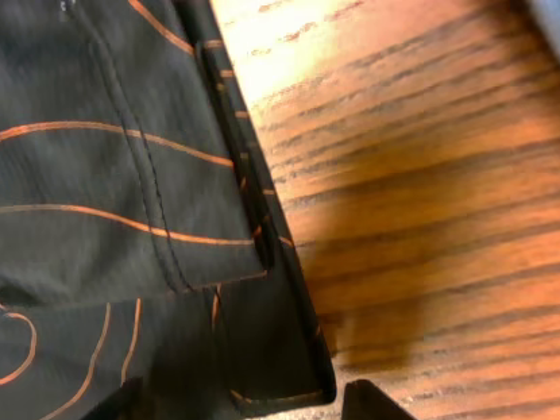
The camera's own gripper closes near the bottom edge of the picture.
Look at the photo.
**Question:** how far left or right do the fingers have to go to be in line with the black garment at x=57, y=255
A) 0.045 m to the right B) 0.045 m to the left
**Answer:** B

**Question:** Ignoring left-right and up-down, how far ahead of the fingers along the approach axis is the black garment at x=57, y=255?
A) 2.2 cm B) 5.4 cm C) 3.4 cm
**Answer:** A

